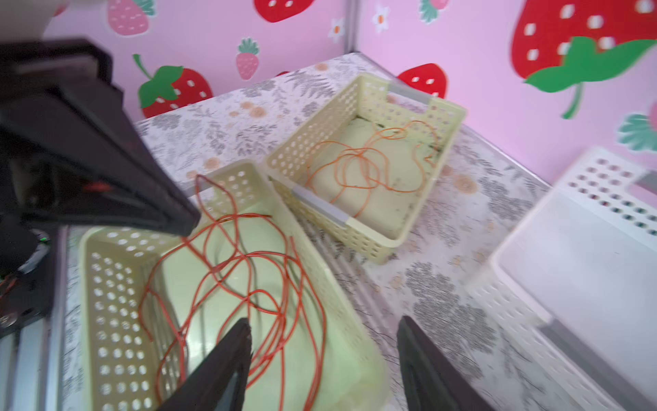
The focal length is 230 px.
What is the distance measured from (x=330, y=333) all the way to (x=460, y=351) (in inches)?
5.93

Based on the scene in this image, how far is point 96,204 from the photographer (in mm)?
123

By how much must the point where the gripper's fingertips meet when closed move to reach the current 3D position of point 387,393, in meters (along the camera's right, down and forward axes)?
(0.050, 0.090, 0.084)

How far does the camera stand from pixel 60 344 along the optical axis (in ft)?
0.878

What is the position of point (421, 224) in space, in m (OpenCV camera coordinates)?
(0.150, 0.036, 0.358)

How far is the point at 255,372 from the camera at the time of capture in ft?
0.824

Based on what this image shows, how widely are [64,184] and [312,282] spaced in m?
0.241

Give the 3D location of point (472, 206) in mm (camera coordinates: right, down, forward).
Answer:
(241, 10, 376)

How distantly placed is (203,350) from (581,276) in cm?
49.3

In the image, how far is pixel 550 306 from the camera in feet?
0.949

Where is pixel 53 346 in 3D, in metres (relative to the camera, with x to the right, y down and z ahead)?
(-0.316, 0.159, 0.267)

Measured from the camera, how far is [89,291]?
0.742ft

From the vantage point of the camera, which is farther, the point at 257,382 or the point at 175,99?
the point at 175,99

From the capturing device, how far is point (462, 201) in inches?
15.04

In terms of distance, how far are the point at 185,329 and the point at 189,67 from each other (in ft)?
1.756

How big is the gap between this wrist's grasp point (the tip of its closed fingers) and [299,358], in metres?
0.204

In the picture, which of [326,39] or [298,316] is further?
[326,39]

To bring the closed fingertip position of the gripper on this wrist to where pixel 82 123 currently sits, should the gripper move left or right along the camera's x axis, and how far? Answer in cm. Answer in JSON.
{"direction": "left", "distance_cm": 10.6}

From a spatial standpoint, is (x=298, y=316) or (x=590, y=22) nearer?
(x=298, y=316)

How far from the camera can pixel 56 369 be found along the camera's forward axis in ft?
0.834

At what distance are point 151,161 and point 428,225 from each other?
350 mm

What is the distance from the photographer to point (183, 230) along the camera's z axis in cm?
12.9

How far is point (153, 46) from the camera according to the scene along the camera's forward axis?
48.6 cm

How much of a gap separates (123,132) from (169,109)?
577 millimetres

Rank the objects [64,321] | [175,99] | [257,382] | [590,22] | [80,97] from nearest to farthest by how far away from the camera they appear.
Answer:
[80,97]
[257,382]
[64,321]
[590,22]
[175,99]

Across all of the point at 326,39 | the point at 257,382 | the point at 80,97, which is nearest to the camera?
the point at 80,97

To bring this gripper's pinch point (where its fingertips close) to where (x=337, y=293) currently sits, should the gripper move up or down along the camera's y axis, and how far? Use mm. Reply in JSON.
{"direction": "down", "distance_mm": 33}
